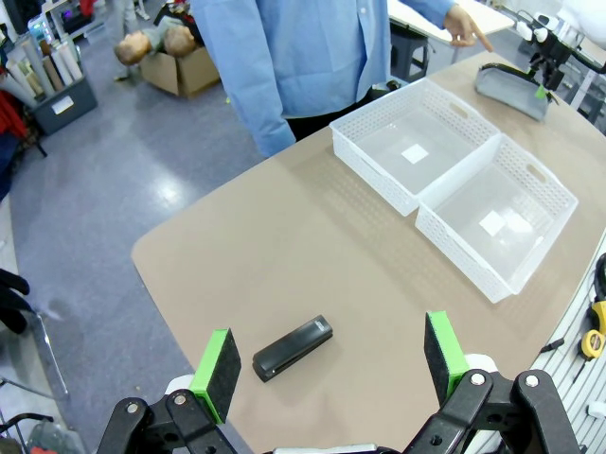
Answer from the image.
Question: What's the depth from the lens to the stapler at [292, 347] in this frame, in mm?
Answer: 433 mm

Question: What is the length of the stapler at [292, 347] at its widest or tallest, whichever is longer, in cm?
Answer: 11.7 cm

